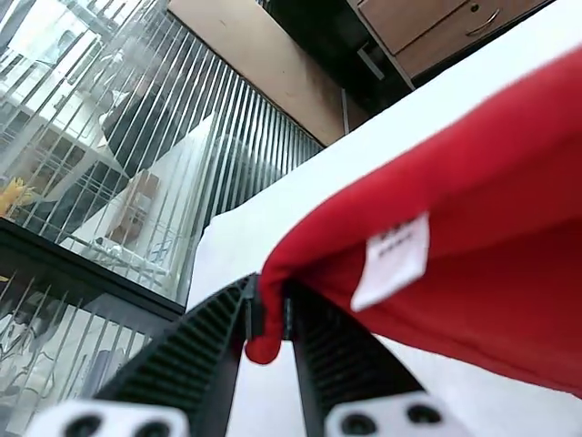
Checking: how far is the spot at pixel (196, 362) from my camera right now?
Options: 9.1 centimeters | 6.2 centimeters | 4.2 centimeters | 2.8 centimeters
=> 9.1 centimeters
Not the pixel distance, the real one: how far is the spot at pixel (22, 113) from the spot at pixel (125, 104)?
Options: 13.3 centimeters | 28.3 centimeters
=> 28.3 centimeters
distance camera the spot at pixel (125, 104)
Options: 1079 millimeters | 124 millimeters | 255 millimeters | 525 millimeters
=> 1079 millimeters
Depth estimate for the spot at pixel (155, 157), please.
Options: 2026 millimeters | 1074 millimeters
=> 1074 millimeters
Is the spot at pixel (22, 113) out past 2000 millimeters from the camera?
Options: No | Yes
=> No
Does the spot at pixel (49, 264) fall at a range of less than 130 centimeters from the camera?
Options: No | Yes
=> Yes
